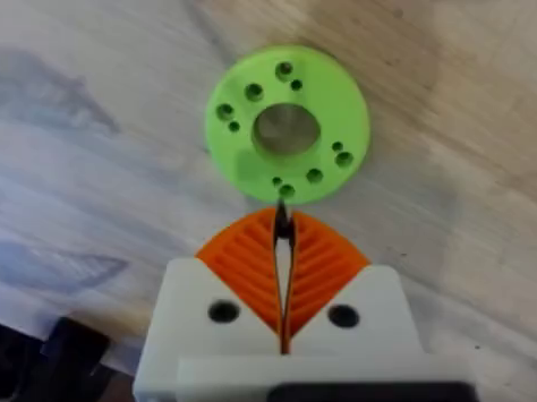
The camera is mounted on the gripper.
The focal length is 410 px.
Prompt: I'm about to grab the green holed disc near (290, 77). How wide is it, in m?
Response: 0.087 m

